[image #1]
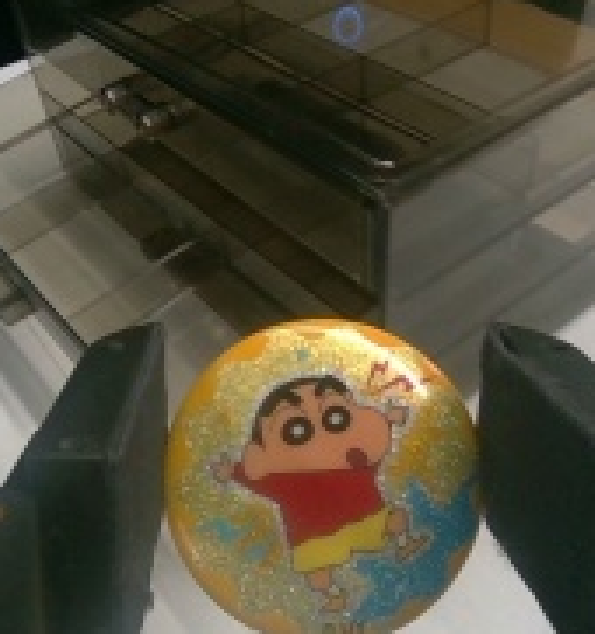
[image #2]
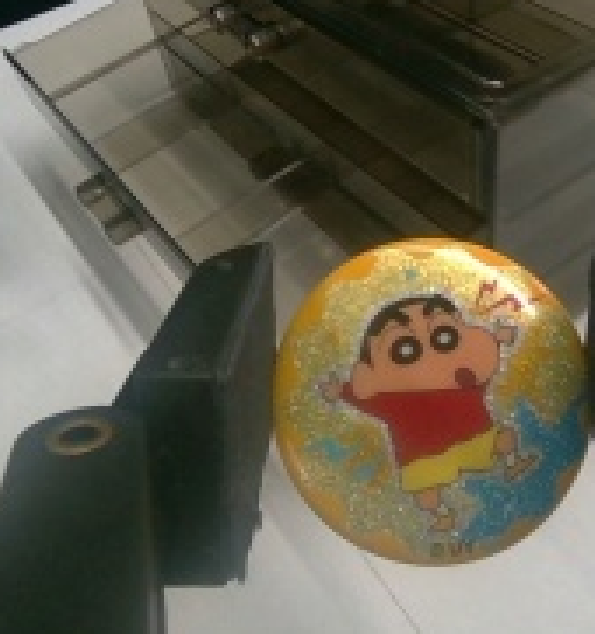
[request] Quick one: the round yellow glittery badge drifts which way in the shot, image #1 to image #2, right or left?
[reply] right
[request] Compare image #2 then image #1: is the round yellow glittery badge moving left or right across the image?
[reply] left
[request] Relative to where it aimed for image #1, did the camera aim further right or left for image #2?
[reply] left
